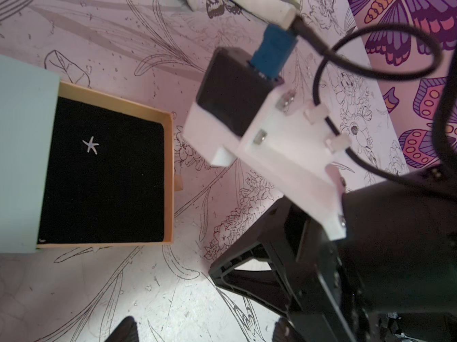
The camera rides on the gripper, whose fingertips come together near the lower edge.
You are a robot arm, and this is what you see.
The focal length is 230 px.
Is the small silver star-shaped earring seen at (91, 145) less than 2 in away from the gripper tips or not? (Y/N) N.
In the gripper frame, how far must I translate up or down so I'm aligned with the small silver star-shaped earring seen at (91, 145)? 2.0 in up.
